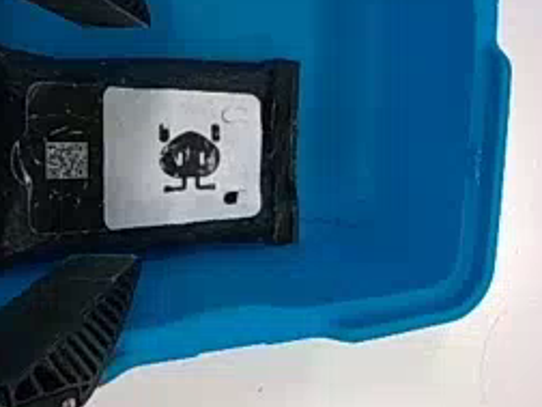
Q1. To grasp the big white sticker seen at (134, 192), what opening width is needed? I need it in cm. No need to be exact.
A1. 6 centimetres

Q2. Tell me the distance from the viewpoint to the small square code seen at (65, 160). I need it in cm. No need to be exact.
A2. 17 centimetres

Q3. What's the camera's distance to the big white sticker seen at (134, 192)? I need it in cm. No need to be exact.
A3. 18 centimetres

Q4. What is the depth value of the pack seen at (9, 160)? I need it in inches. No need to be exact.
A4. 7 inches

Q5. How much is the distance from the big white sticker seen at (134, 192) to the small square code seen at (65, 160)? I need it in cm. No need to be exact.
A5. 3 centimetres

